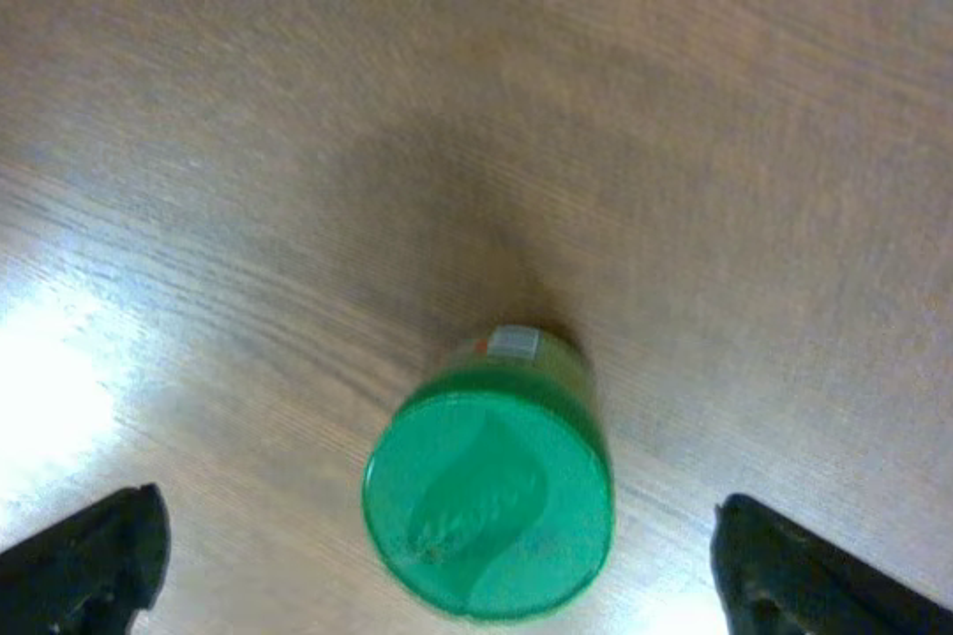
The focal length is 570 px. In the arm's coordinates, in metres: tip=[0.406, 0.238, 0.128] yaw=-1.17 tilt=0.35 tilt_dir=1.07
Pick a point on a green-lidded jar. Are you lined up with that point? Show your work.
Green-lidded jar: at (487, 477)
Going straight down, the gripper lands at: (471, 421)
Gap right in the image ≈ 0.005 m
Gap up in the image ≈ -0.014 m
Image right, in the arm's axes = (cos(yaw), sin(yaw)) = (cos(-1.17), sin(-1.17)) = (0.390, -0.921)
Image up, in the arm's axes = (-sin(yaw), cos(yaw)) = (0.921, 0.390)
Move = gap right · image right + gap up · image up = 0.005 · (0.390, -0.921) + (-0.014) · (0.921, 0.390) = (-0.011, -0.010) m
Target = tip + move = (0.406, 0.238) + (-0.011, -0.010) = (0.395, 0.228) m
Length of the move = √((-0.011)² + (-0.010)²) = 0.015 m
Lined up (within 0.02 m)? 0.015 < 0.02, so yes
